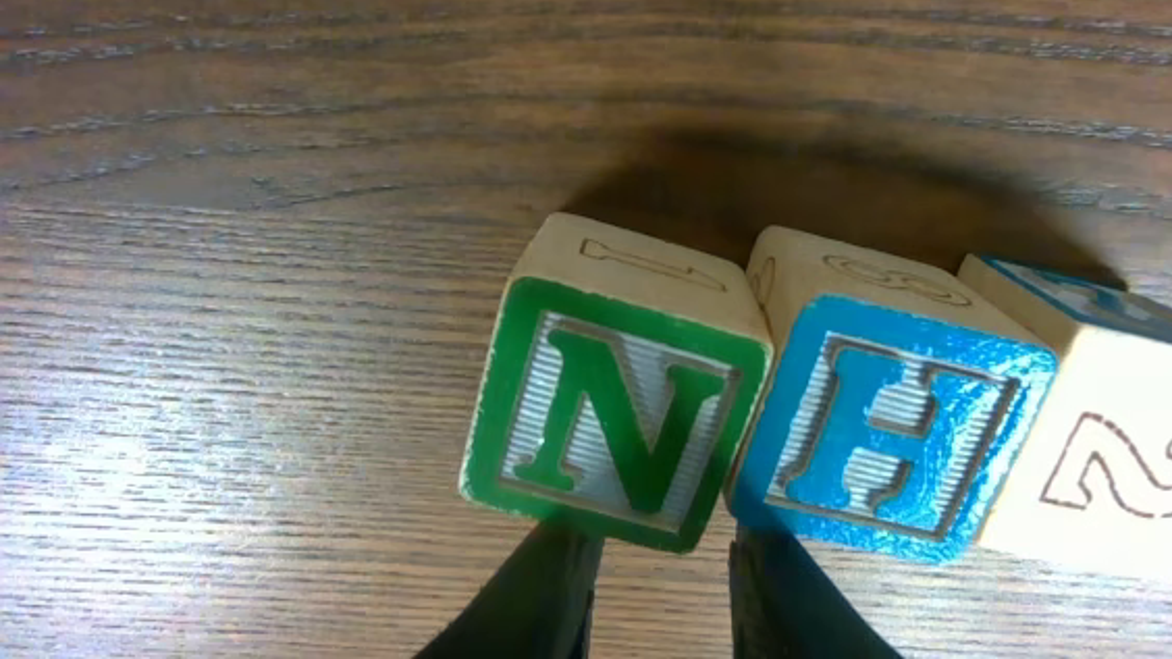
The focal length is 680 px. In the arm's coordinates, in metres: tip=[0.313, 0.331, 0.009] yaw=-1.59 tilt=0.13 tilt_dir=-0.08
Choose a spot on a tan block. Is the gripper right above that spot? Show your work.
Tan block: pixel (1170, 400)
Spot straight below the gripper: (657, 461)
Gap right in the picture ≈ 0.059 m
Gap up in the picture ≈ 0.026 m
Picture right, in the arm's axes = (cos(yaw), sin(yaw)) = (cos(-1.59), sin(-1.59)) = (-0.019, -1.000)
Picture up, in the arm's axes = (-sin(yaw), cos(yaw)) = (1.000, -0.019)
Move = gap right * picture right + gap up * picture up = 0.059 * (-0.019, -1.000) + 0.026 * (1.000, -0.019) = (0.025, -0.059) m
Goal = tip + move = (0.313, 0.331) + (0.025, -0.059) = (0.338, 0.272) m
Length of the move = sqrt(0.025^2 + (-0.059)^2) = 0.064 m
Lined up (within 0.02 m)? 0.064 >= 0.02, so no
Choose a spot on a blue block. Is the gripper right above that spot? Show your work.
Blue block: pixel (907, 391)
Spot straight below the gripper: (657, 461)
Gap right in the picture ≈ 0.027 m
Gap up in the picture ≈ 0.029 m
Picture right, in the arm's axes = (cos(yaw), sin(yaw)) = (cos(-1.59), sin(-1.59)) = (-0.019, -1.000)
Picture up, in the arm's axes = (-sin(yaw), cos(yaw)) = (1.000, -0.019)
Move = gap right * picture right + gap up * picture up = 0.027 * (-0.019, -1.000) + 0.029 * (1.000, -0.019) = (0.028, -0.028) m
Goal = tip + move = (0.313, 0.331) + (0.028, -0.028) = (0.341, 0.303) m
Length of the move = sqrt(0.028^2 + (-0.028)^2) = 0.040 m
Lined up (within 0.02 m)? 0.040 >= 0.02, so no
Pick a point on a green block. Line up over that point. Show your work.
Green block: pixel (620, 387)
Spot straight below the gripper: (657, 461)
Gap right in the picture ≈ -0.004 m
Gap up in the picture ≈ 0.029 m
Picture right, in the arm's axes = (cos(yaw), sin(yaw)) = (cos(-1.59), sin(-1.59)) = (-0.019, -1.000)
Picture up, in the arm's axes = (-sin(yaw), cos(yaw)) = (1.000, -0.019)
Move = gap right * picture right + gap up * picture up = -0.004 * (-0.019, -1.000) + 0.029 * (1.000, -0.019) = (0.029, 0.003) m
Goal = tip + move = (0.313, 0.331) + (0.029, 0.003) = (0.342, 0.334) m
Length of the move = sqrt(0.029^2 + 0.003^2) = 0.029 m
Already lined up (within 0.02 m)? 0.029 >= 0.02, so no
